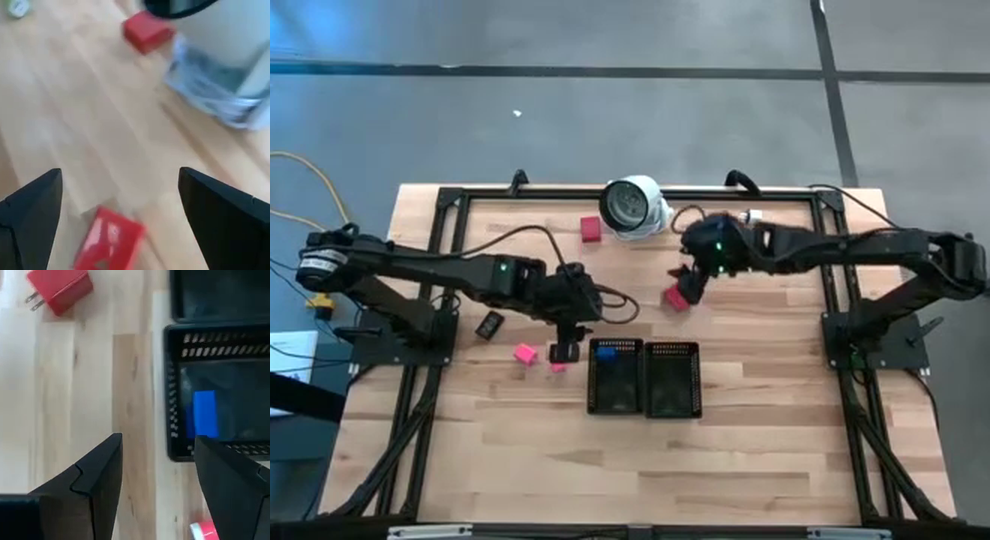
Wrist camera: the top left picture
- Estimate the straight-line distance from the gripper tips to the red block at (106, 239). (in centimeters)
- 11.0cm.
